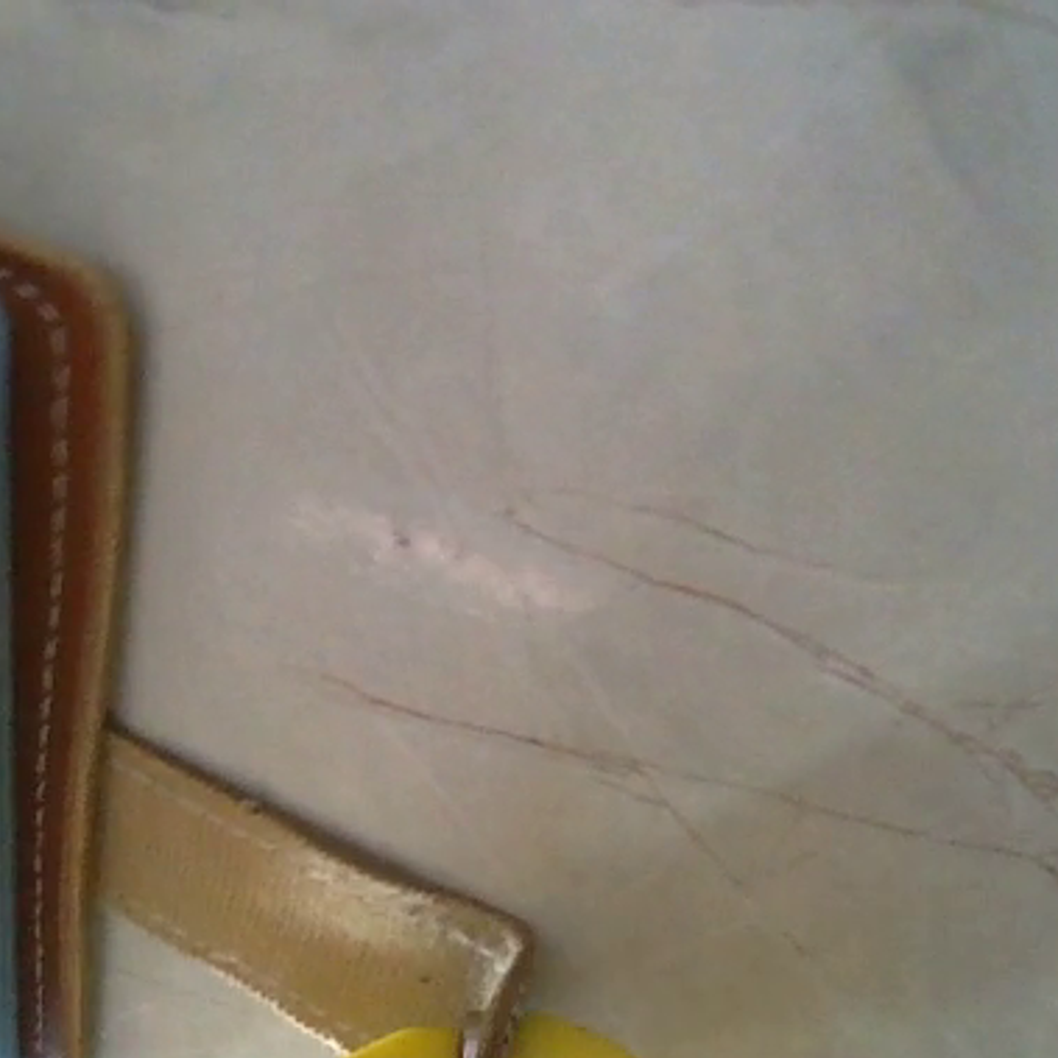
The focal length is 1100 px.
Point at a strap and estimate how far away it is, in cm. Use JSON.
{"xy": [283, 908], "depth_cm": 9.9}
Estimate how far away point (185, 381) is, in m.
0.082
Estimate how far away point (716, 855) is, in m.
0.080
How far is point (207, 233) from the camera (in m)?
0.077
